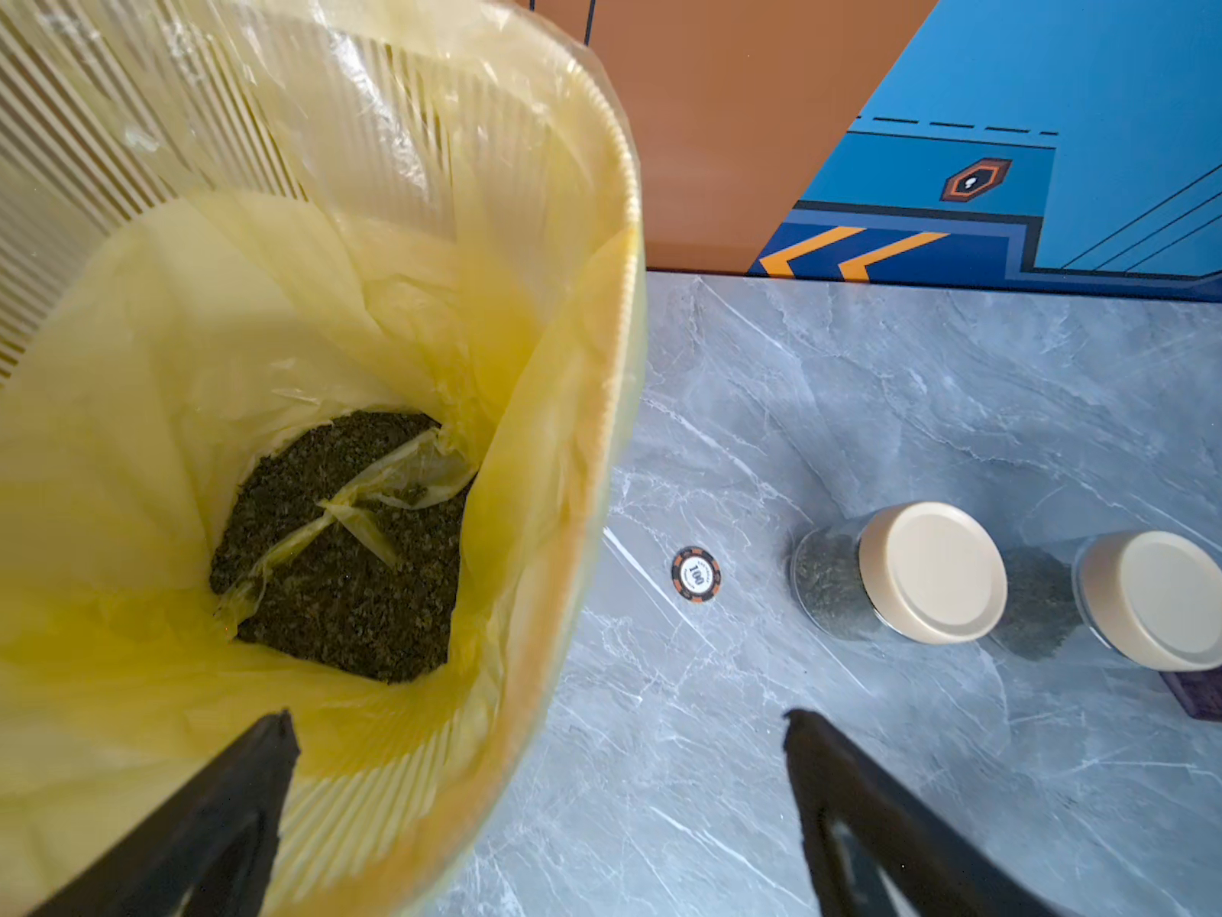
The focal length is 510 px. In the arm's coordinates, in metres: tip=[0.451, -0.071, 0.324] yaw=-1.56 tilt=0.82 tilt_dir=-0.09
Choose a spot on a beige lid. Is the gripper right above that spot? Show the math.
Beige lid: at (934, 575)
Where the gripper would land: (500, 670)
Gap right in the image ≈ 0.265 m
Gap up in the image ≈ 0.054 m
Image right, in the arm's axes = (cos(yaw), sin(yaw)) = (cos(-1.56), sin(-1.56)) = (0.011, -1.000)
Image up, in the arm's axes = (-sin(yaw), cos(yaw)) = (1.000, 0.011)
Move = gap right · image right + gap up · image up = 0.265 · (0.011, -1.000) + 0.054 · (1.000, 0.011) = (0.057, -0.264) m
New position = tip + move = (0.451, -0.071) + (0.057, -0.264) = (0.508, -0.335) m
Distance to move = √(0.057² + (-0.264)²) = 0.270 m
Lined up (within 0.02 m)? 0.270 ≥ 0.02, so no
